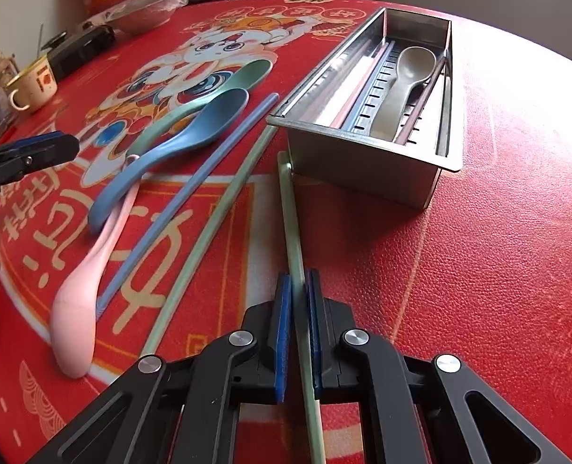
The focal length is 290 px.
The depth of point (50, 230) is 177 mm.
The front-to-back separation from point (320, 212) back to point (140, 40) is 291 mm.
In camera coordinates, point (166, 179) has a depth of 185 mm.
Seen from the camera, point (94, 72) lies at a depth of 385 mm.
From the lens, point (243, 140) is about 195 mm away.
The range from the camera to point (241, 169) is 173 mm.
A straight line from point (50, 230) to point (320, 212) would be 209 mm long.
